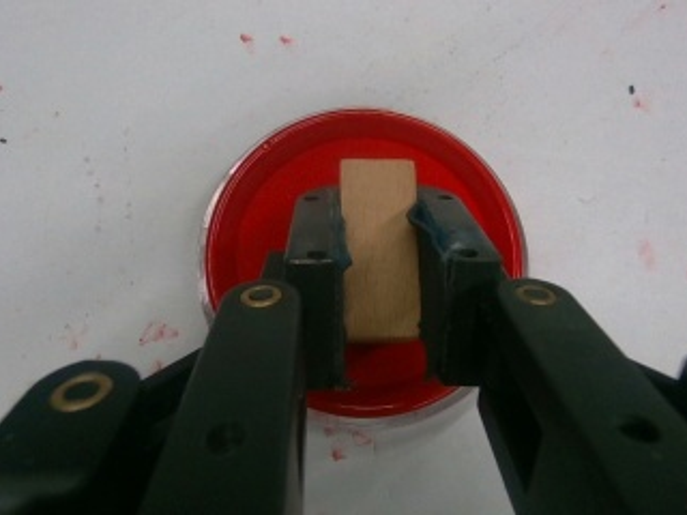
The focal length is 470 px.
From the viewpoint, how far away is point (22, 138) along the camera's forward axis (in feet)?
0.430

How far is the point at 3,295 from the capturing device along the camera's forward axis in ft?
0.394

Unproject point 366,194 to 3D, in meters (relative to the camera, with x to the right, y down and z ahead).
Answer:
(0.005, -0.014, 0.103)

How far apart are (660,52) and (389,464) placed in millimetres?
149

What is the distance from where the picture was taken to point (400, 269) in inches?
3.98

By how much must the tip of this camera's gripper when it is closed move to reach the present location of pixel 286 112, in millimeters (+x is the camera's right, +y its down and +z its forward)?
(-23, -38, 28)

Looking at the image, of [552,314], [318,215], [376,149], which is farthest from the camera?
[376,149]

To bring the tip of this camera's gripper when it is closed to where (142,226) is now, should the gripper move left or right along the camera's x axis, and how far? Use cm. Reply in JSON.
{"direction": "left", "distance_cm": 6.0}

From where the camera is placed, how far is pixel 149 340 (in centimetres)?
11.9

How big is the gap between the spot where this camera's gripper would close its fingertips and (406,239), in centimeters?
1.0

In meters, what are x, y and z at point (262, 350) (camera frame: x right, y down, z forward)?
(-0.011, 0.013, 0.066)

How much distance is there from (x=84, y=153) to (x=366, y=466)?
4.44 inches

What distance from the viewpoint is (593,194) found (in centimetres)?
13.3

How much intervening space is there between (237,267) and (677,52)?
5.96 inches

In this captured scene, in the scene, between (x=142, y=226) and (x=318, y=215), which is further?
(x=142, y=226)

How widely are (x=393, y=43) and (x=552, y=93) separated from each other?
0.051 m

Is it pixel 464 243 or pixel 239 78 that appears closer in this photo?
pixel 464 243

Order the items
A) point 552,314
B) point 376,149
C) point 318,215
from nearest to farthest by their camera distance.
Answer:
point 552,314 < point 318,215 < point 376,149

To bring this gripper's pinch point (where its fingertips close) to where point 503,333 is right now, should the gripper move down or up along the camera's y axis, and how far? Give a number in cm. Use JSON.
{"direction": "down", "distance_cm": 1.7}

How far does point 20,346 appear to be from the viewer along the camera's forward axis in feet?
0.384

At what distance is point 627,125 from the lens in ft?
0.454

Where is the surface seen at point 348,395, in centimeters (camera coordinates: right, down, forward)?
(0.1, 3.1, 10.4)

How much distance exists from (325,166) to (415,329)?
48 mm

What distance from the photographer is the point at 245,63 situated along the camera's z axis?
139 mm

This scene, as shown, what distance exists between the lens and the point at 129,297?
0.121m

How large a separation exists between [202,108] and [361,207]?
0.209 feet

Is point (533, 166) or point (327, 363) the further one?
point (533, 166)
